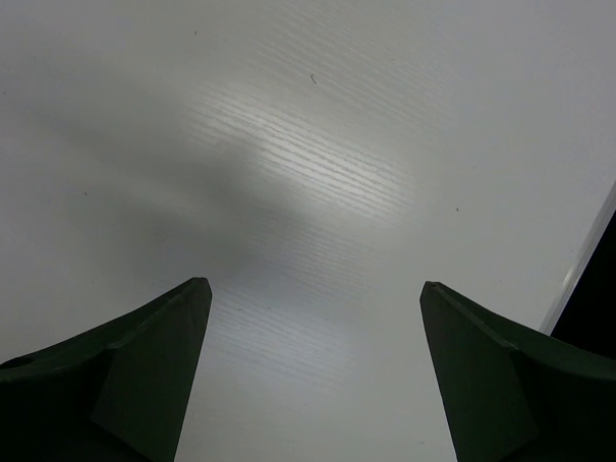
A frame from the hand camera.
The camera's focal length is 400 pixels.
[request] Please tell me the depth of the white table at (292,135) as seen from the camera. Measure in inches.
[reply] 10.1 in
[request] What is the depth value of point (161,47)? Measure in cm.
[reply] 23.5 cm
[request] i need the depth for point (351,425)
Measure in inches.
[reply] 12.2 in
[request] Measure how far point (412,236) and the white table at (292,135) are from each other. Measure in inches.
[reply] 4.3 in
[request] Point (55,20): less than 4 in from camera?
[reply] nope
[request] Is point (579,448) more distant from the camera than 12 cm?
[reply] nope
